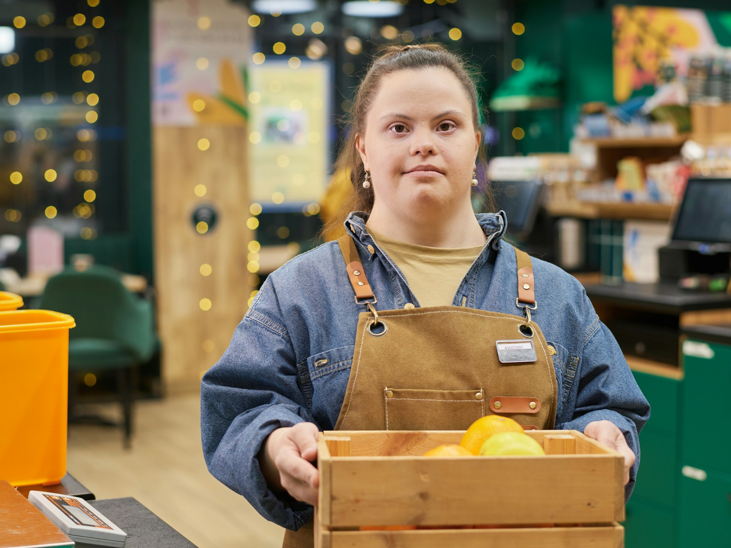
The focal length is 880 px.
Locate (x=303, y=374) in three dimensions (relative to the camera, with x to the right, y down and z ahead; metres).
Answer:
(-0.10, 0.16, 1.42)

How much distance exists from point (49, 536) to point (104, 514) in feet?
1.09

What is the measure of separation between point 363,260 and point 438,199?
173 mm

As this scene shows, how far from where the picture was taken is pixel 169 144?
20.2 feet

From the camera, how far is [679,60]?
5116 millimetres

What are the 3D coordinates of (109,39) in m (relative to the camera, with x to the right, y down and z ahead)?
(-1.84, -1.69, 6.31)

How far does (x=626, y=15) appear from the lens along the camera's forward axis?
5.29 m

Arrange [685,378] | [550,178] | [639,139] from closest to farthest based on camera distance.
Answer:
1. [685,378]
2. [639,139]
3. [550,178]

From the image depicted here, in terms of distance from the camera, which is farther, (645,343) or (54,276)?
(54,276)

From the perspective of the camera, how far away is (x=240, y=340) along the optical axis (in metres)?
1.38

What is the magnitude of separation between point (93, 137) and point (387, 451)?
5.67 m

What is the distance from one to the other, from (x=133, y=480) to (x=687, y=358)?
280 cm

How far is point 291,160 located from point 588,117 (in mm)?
2900

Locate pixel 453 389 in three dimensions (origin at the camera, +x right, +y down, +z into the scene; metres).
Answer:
(0.14, 0.18, 1.38)

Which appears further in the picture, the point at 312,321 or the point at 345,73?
the point at 345,73

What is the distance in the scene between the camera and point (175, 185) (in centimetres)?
617

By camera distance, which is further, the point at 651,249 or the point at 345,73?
the point at 345,73

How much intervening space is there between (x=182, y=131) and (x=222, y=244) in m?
0.85

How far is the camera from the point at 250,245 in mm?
6464

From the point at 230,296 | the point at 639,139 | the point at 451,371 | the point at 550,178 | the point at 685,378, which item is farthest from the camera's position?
the point at 230,296

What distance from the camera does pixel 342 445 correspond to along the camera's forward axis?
1162 millimetres

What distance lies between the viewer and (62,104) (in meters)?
6.25

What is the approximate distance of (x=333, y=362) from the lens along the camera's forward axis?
1.39 meters
